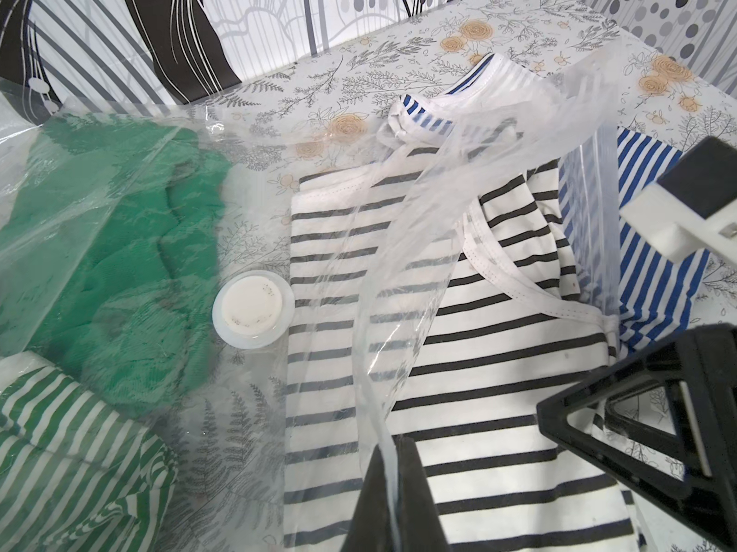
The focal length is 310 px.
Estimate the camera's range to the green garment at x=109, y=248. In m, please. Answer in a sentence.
In camera coordinates, the green garment at x=109, y=248 has a depth of 0.250 metres.
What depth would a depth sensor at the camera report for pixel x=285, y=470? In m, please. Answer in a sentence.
Pixel x=285, y=470 appears at a camera distance of 0.188 metres.
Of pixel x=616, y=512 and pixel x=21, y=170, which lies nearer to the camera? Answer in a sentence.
Measured from the camera, the closer of pixel x=616, y=512 and pixel x=21, y=170 is pixel x=616, y=512.
